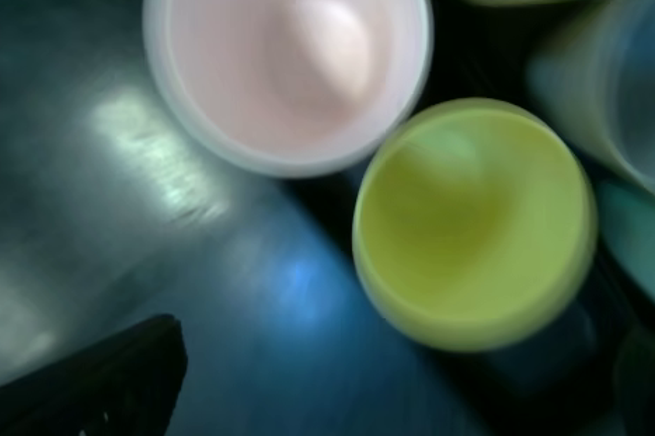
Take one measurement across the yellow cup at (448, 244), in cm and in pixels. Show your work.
True size: about 7.6 cm
Edge pixels: (374, 302), (570, 152)
Size in the image = sqrt((570 - 374)^2 + (302 - 152)^2) = 247 px
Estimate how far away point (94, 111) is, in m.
0.208
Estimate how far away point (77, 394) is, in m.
0.074
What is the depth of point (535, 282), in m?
0.151
